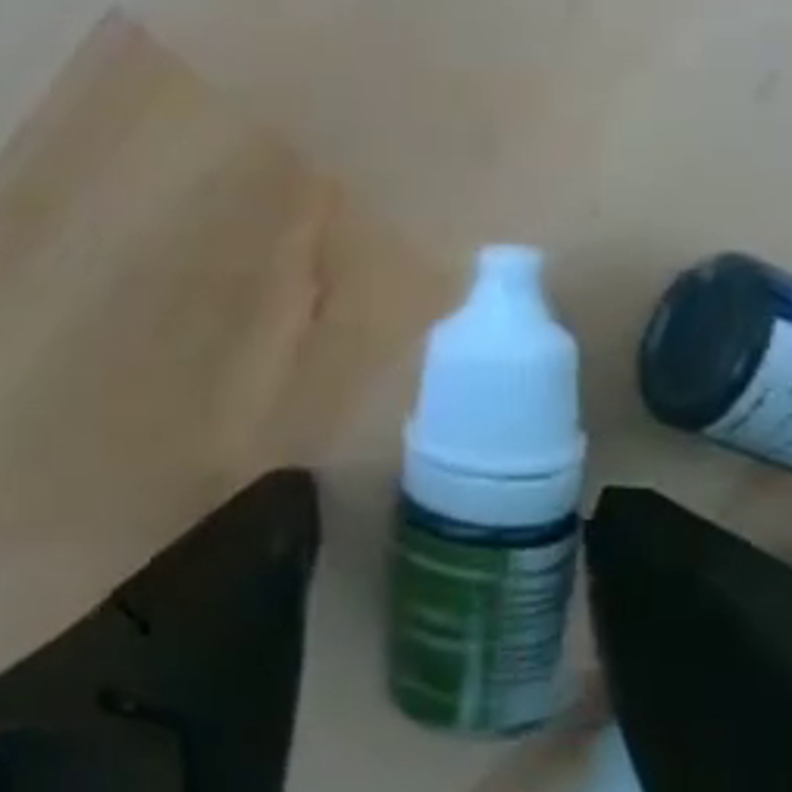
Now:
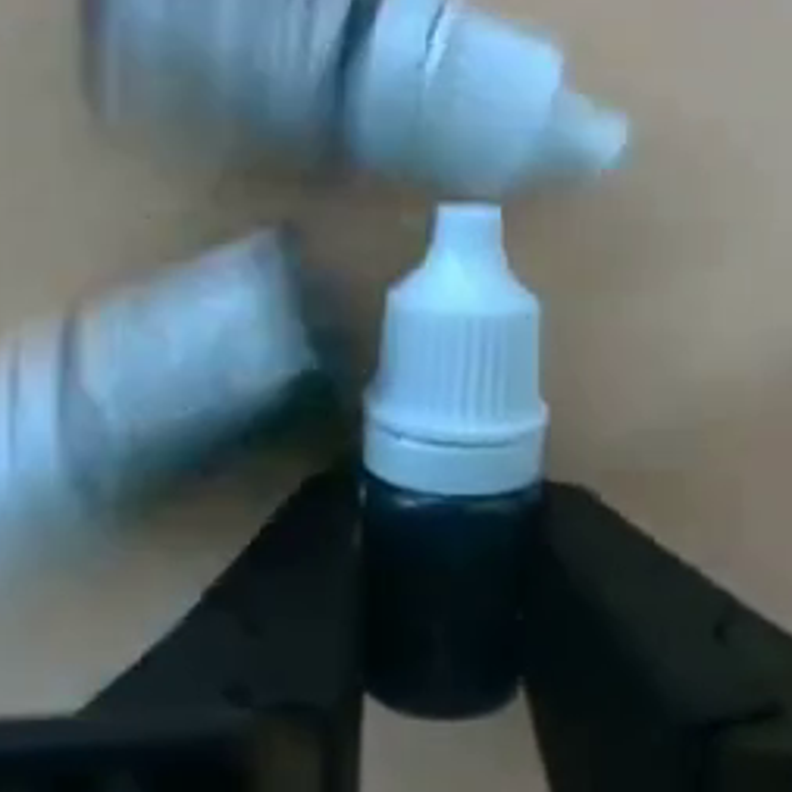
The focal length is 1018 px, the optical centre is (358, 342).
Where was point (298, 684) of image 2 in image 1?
on the gripper
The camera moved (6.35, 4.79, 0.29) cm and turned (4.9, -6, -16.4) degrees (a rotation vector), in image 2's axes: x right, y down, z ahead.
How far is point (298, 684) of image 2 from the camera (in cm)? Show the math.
Same point in image 1: it moves with the camera, so can't triangulate
Estimated depth: about 6.2 cm
